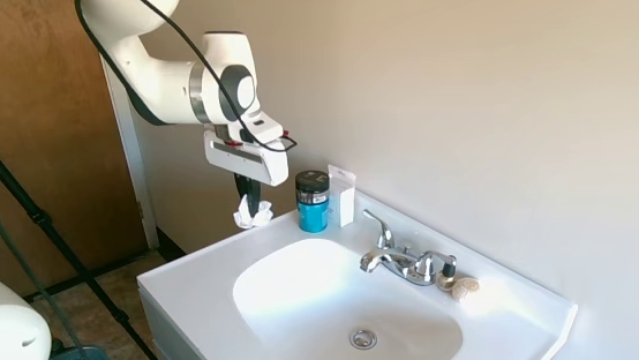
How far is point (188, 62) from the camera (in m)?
0.694
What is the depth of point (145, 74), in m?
0.667
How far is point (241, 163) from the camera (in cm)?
85.5
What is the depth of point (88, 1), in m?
0.496
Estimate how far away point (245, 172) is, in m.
0.861
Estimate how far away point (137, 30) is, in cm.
52.2
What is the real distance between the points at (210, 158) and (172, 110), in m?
0.222
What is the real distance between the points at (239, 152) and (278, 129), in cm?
9.7
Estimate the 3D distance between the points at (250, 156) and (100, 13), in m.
0.357
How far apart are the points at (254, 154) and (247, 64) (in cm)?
15.2
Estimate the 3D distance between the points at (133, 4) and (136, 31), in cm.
5.2
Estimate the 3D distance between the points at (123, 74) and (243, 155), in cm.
25.2
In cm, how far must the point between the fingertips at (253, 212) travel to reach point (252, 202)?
3.8
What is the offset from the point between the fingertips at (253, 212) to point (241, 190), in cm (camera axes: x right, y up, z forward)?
-1.7, 4.2, -2.9
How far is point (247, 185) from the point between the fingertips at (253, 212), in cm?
7.2
